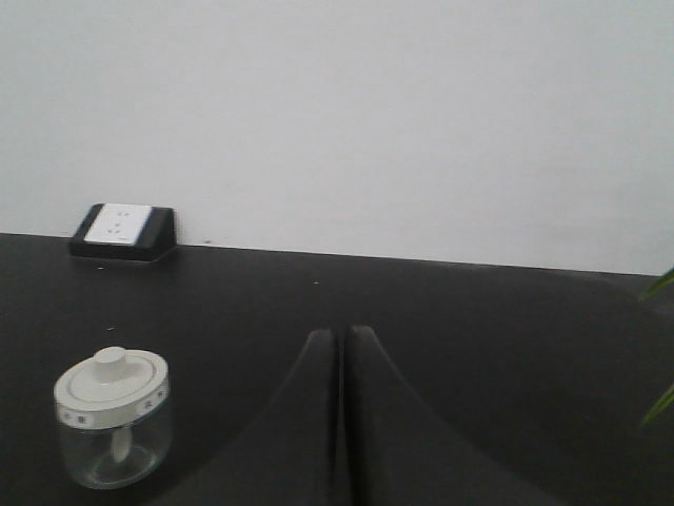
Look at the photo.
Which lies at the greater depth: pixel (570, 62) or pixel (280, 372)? Pixel (570, 62)
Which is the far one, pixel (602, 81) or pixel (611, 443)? Pixel (602, 81)
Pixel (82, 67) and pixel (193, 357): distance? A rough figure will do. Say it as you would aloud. Fifty-six centimetres
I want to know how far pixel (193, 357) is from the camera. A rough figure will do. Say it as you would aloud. Fifty-nine centimetres
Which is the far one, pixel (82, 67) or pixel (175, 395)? Pixel (82, 67)
